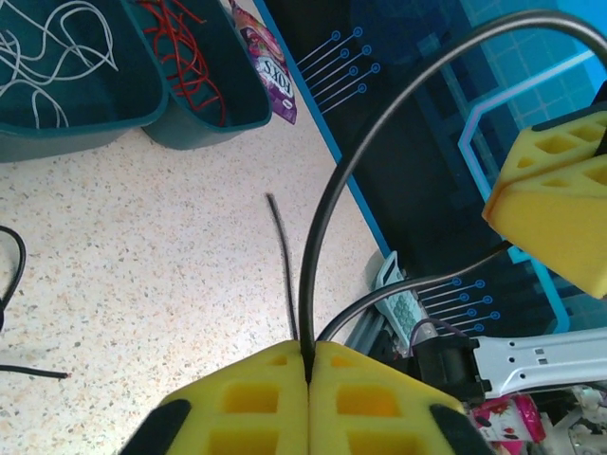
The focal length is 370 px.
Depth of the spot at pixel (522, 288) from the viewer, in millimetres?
687 millimetres

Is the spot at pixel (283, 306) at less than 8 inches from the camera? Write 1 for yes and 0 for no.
0

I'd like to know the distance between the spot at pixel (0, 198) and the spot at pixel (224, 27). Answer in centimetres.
31.4 centimetres

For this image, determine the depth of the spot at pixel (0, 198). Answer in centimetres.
24.2 centimetres

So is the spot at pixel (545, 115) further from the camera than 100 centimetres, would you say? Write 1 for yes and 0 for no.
0

